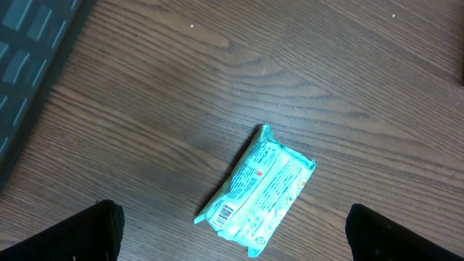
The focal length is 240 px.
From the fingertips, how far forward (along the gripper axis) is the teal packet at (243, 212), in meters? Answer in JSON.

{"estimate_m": 0.113}

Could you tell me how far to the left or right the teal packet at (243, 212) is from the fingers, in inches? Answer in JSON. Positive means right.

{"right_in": 0.5}

